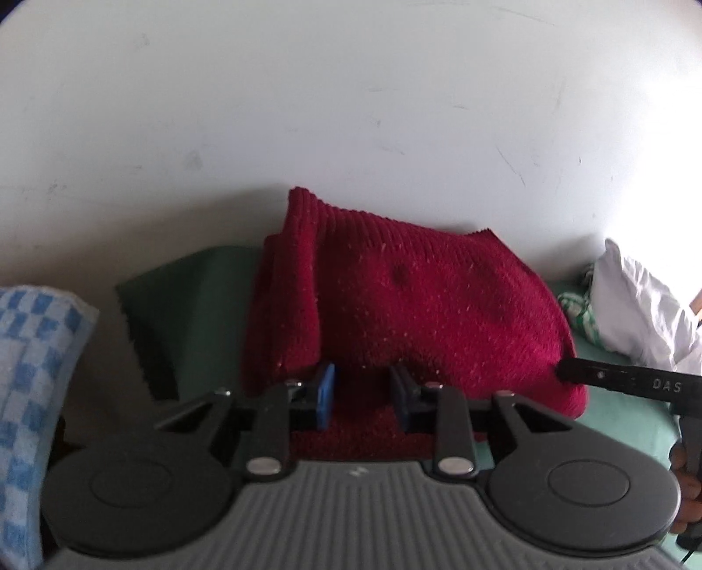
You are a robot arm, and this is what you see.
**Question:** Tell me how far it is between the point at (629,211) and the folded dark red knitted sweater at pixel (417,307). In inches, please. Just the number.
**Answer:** 15.5

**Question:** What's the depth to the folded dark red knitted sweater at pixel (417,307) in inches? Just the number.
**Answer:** 7.5

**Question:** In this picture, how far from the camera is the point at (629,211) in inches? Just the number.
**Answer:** 13.1

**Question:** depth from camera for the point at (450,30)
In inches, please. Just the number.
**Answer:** 6.4

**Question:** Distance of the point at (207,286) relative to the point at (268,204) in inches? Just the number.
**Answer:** 3.4

